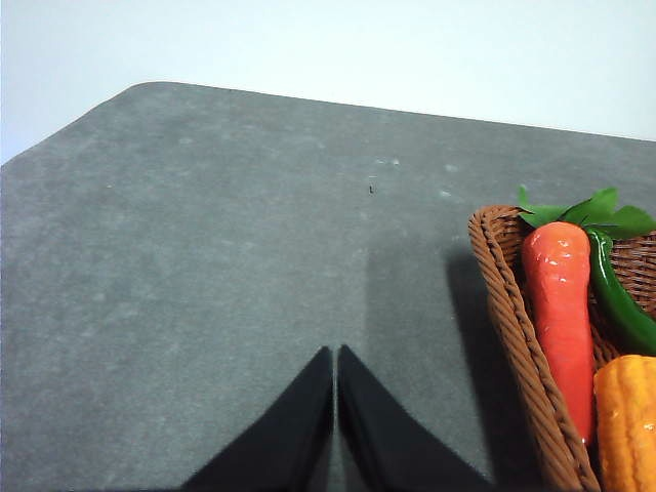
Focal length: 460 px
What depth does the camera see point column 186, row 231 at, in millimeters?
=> 383 mm
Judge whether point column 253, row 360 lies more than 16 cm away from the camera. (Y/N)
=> Y
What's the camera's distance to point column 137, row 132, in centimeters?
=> 54.3 cm
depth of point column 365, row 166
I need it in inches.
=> 21.1 in
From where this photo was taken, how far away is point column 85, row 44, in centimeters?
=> 70.2 cm
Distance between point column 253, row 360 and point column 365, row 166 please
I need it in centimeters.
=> 31.4 cm
